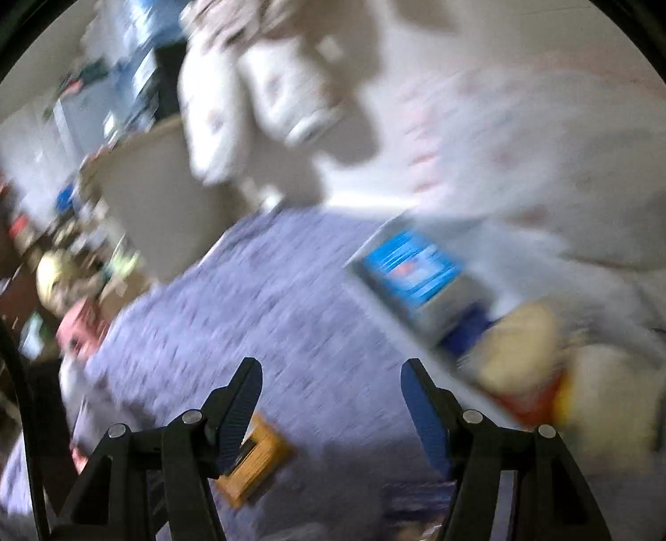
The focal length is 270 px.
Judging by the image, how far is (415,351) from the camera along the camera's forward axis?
211 mm

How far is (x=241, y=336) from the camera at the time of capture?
38.2cm

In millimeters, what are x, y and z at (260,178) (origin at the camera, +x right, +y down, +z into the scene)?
(-193, -250, 687)

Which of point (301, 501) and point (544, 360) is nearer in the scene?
point (544, 360)

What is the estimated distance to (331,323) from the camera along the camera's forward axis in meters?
0.358

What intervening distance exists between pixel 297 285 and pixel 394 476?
31.4 cm

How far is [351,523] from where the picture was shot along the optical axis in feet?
0.517

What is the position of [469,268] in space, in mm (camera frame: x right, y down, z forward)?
(170, -6, 312)

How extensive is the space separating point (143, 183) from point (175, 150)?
0.121 meters

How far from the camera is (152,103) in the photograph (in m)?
0.705

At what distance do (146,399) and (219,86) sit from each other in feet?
1.882

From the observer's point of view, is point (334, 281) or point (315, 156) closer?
point (334, 281)

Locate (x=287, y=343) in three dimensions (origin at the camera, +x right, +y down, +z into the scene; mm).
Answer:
(-61, 96, 349)

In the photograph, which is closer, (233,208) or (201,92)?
(201,92)

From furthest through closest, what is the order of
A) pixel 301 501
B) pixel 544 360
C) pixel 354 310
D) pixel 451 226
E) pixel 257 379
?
pixel 354 310 → pixel 451 226 → pixel 301 501 → pixel 544 360 → pixel 257 379

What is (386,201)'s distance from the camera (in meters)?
0.532

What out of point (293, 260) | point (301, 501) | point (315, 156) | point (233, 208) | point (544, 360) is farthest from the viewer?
point (233, 208)

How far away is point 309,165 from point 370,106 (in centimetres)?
20.6

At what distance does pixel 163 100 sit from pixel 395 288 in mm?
991

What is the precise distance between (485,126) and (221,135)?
44.3cm

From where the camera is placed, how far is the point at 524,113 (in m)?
0.209

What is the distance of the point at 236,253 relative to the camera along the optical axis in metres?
0.557

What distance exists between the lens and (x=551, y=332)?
0.154 meters
